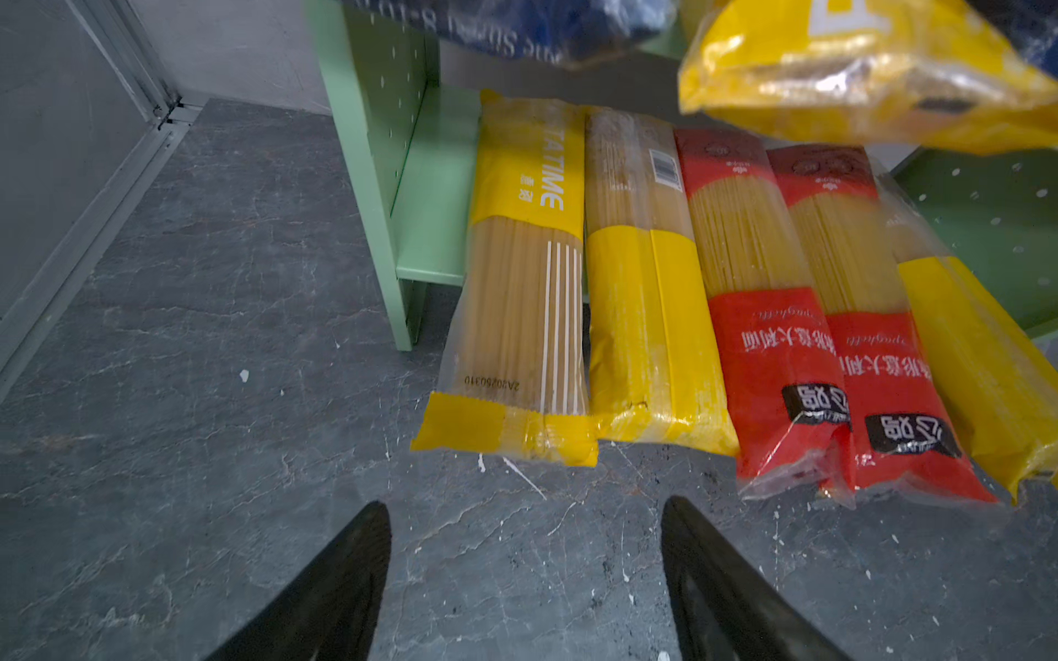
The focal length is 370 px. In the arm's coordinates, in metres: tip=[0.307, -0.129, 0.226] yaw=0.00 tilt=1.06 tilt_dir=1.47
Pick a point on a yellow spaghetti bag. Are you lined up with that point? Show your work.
Yellow spaghetti bag: pixel (508, 402)
Going straight down, the gripper lands at: (474, 558)
Error right in the image ≈ 0.002 m
Error up in the image ≈ 0.054 m
Image right, in the arm's axes = (cos(yaw), sin(yaw)) = (cos(0.00), sin(0.00)) = (1.000, 0.000)
Image up, in the arm's axes = (-sin(yaw), cos(yaw)) = (0.000, 1.000)
Move = error right * image right + error up * image up = 0.002 * (1.000, 0.000) + 0.054 * (0.000, 1.000) = (0.002, 0.054) m
New position = tip + move = (0.307, -0.129) + (0.002, 0.054) = (0.309, -0.075) m
Length of the move = sqrt(0.002^2 + 0.054^2) = 0.054 m
Lined up (within 0.02 m)? 0.054 >= 0.02, so no
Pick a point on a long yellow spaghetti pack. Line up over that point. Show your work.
Long yellow spaghetti pack: pixel (916, 81)
Going straight down, the gripper lands at: (474, 558)
Error right in the image ≈ 0.065 m
Error up in the image ≈ 0.069 m
Image right, in the arm's axes = (cos(yaw), sin(yaw)) = (cos(0.00), sin(0.00)) = (1.000, 0.000)
Image up, in the arm's axes = (-sin(yaw), cos(yaw)) = (0.000, 1.000)
Move = error right * image right + error up * image up = 0.065 * (1.000, 0.000) + 0.069 * (0.000, 1.000) = (0.065, 0.069) m
New position = tip + move = (0.307, -0.129) + (0.065, 0.069) = (0.372, -0.060) m
Length of the move = sqrt(0.065^2 + 0.069^2) = 0.095 m
Lined up before moving (within 0.02 m)? 0.095 >= 0.02, so no
